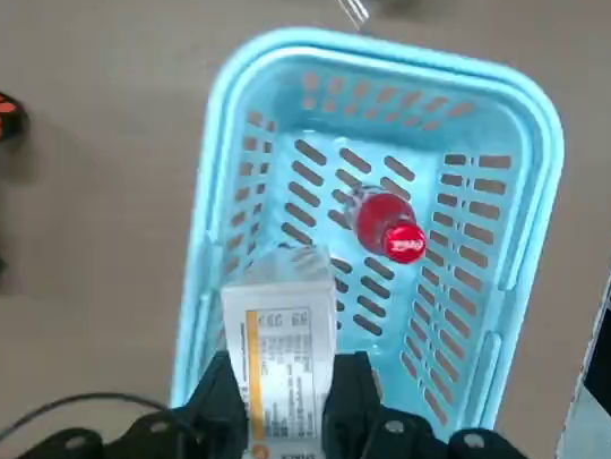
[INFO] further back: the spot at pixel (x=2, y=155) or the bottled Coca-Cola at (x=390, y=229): The spot at pixel (x=2, y=155).
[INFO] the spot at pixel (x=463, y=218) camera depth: 15 inches.
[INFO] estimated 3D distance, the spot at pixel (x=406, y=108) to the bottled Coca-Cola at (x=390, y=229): 4 inches.
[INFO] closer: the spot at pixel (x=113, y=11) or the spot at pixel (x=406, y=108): The spot at pixel (x=406, y=108).
